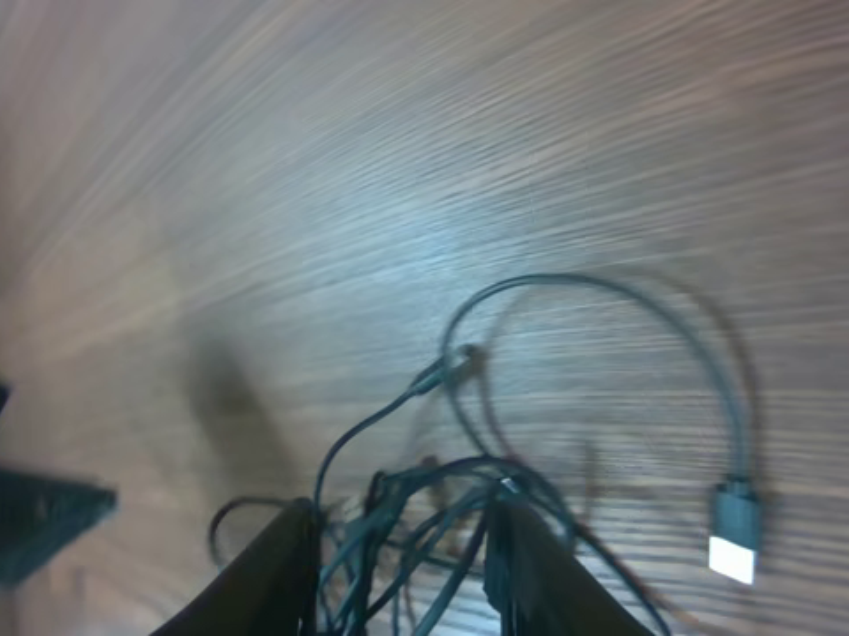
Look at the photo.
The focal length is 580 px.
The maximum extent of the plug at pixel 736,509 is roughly 3 centimetres.
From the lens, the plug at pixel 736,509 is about 18 centimetres away.
